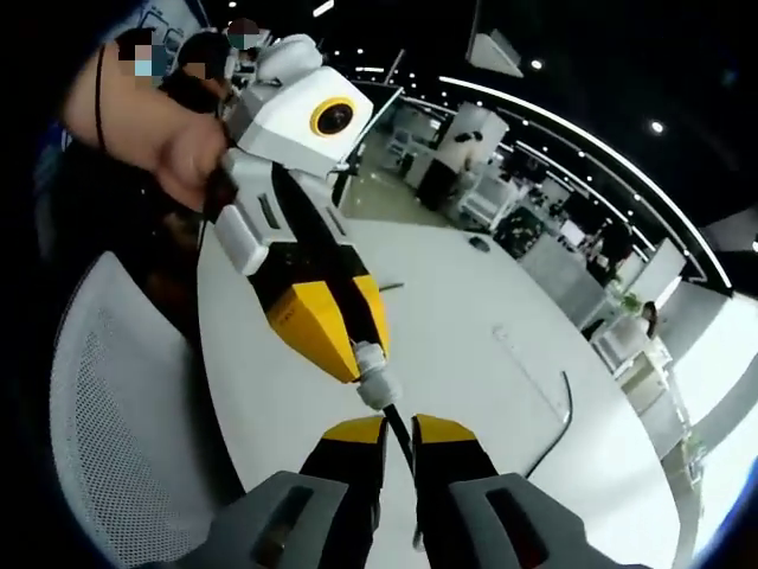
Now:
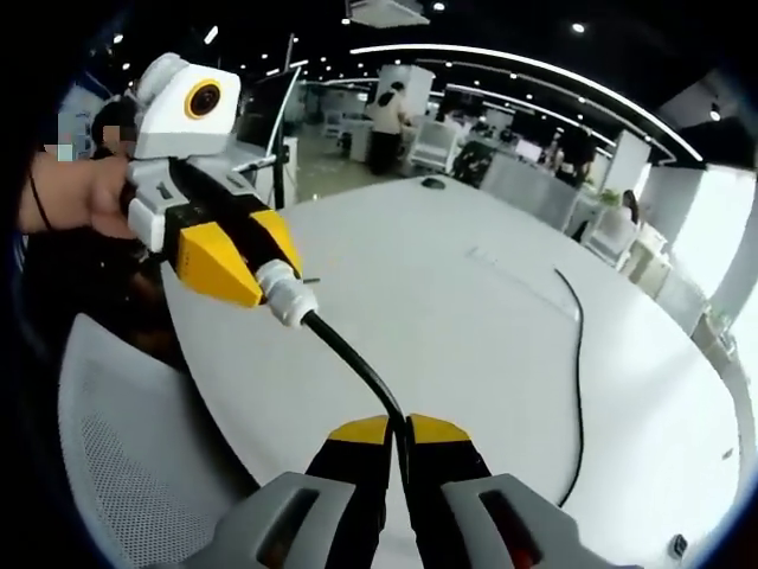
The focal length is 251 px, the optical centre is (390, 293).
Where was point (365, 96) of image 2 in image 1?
[437, 125]
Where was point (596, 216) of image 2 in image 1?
[613, 317]
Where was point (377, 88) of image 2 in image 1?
[452, 121]
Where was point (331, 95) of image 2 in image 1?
[405, 111]
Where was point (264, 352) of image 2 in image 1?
[284, 363]
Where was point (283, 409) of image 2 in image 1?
[288, 425]
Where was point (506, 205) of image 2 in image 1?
[537, 286]
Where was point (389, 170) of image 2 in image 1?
[436, 205]
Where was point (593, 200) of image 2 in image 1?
[616, 301]
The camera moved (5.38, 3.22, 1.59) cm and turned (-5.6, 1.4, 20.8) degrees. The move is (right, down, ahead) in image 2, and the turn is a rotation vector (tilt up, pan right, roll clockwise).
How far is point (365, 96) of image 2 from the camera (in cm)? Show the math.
In image 1: (437, 125)
Lens distortion: too large to triangulate
Estimated depth ≈ 380.5 cm
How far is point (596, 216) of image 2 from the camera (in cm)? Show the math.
In image 1: (613, 317)
Lens distortion: too large to triangulate
Estimated depth ≈ 191.5 cm
